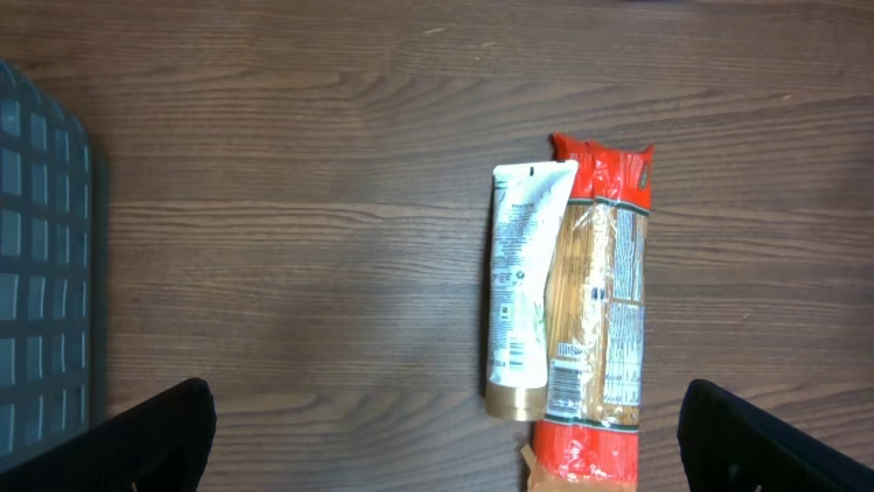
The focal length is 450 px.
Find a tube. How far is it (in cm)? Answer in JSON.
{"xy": [533, 185], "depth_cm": 37.3}
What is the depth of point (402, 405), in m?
0.375
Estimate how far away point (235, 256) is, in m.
0.377
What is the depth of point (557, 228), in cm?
36.2
